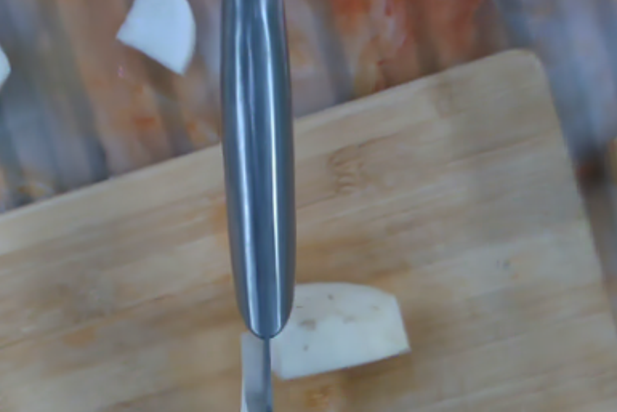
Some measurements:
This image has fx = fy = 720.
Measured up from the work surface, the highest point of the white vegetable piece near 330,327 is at 0.050 m.
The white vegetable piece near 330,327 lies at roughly 0.297 m from the camera.
